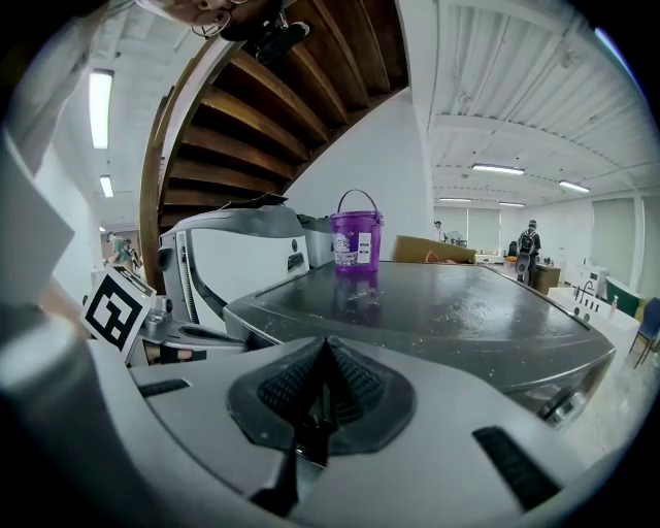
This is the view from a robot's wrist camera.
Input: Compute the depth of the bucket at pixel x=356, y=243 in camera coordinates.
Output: 42.1 centimetres
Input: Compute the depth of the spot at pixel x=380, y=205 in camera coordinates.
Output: 139.0 centimetres
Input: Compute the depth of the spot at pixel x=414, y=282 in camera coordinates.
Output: 33.3 centimetres
